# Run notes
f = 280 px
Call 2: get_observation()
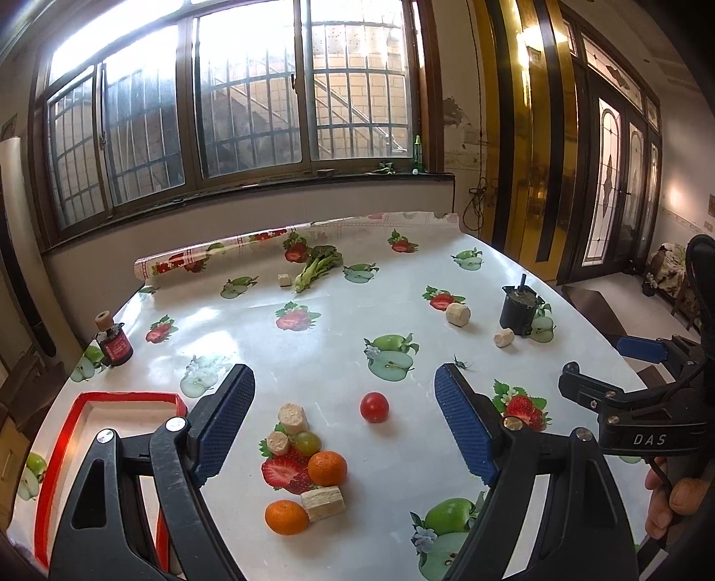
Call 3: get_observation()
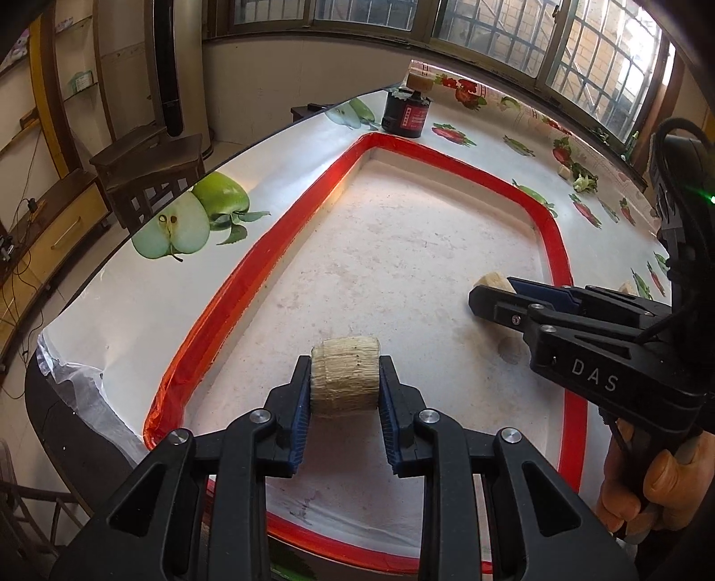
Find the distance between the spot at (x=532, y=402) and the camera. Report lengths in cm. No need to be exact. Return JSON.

{"value_cm": 13}

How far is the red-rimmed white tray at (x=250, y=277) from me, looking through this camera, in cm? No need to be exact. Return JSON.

{"value_cm": 13}

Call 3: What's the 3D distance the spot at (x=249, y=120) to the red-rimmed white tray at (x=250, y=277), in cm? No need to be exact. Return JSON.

{"value_cm": 189}

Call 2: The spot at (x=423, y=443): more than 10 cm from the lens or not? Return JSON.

{"value": true}

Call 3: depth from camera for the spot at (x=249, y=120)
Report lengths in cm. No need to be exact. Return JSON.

{"value_cm": 151}

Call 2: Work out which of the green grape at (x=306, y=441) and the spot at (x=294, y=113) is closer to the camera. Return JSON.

{"value": "green grape at (x=306, y=441)"}

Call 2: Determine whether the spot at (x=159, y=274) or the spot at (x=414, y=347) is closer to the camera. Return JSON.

{"value": "spot at (x=414, y=347)"}

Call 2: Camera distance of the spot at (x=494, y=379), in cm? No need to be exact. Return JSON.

{"value_cm": 31}

